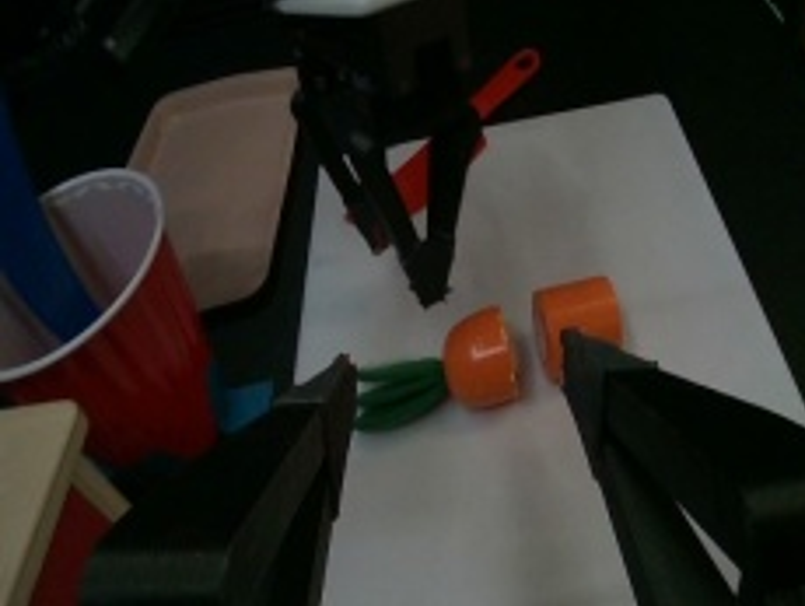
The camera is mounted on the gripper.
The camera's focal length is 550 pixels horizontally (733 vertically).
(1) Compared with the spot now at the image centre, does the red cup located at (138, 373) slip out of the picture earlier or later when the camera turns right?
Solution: Earlier.
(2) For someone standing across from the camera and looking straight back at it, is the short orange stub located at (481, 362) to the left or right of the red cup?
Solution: Left.
